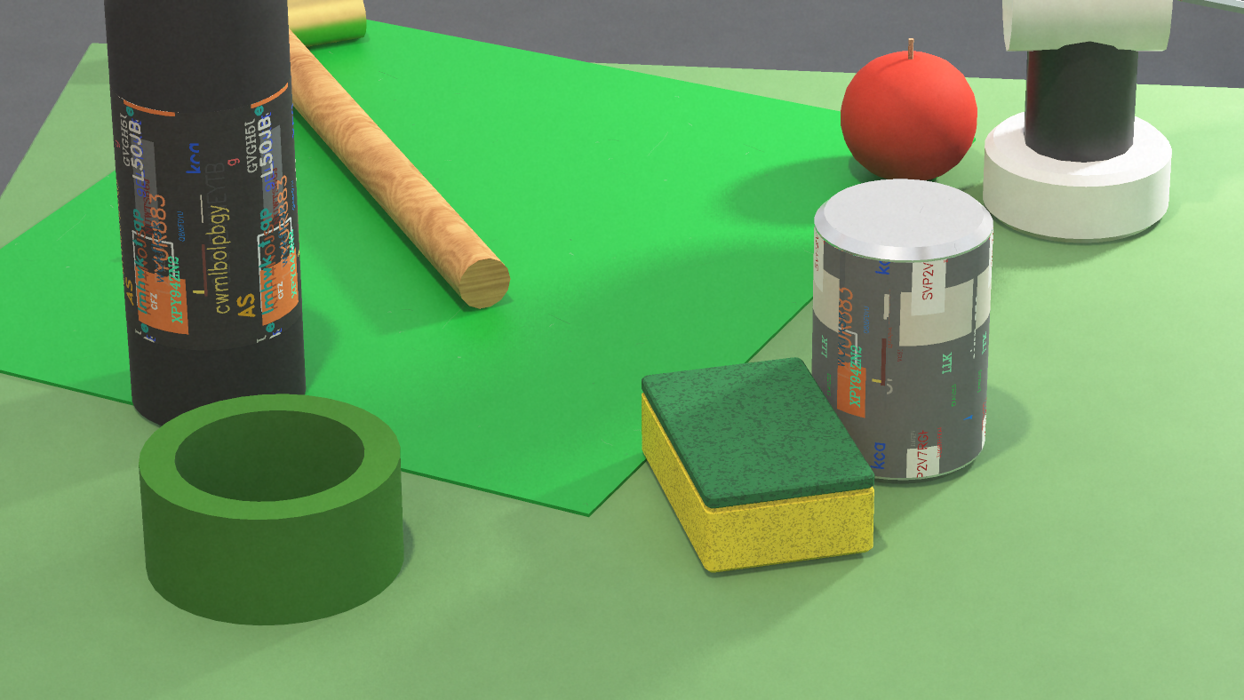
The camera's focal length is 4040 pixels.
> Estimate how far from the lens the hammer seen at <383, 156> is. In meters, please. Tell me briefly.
About 1.92m.
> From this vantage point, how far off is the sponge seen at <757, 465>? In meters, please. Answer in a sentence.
That's 1.63m.
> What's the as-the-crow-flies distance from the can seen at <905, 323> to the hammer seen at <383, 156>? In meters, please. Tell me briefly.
approx 0.36m
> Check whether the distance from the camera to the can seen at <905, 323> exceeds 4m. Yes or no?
no
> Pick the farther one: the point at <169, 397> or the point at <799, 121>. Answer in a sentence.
The point at <799, 121> sits farther back.
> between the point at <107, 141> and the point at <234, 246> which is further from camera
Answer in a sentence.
The point at <107, 141> lies farther out.
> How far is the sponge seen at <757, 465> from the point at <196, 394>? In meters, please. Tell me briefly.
Best guess: 0.26m.
